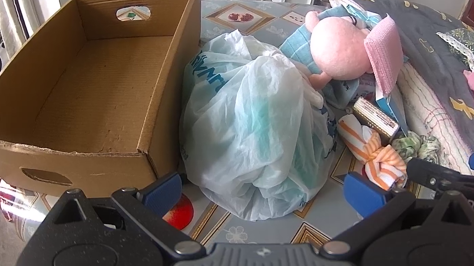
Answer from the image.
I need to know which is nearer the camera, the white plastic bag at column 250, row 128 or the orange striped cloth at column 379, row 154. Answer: the white plastic bag
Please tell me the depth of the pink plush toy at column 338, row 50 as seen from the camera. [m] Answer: 0.320 meters
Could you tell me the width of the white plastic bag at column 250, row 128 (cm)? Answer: 20.6 centimeters
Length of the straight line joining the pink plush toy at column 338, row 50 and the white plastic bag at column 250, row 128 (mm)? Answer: 172 millimeters
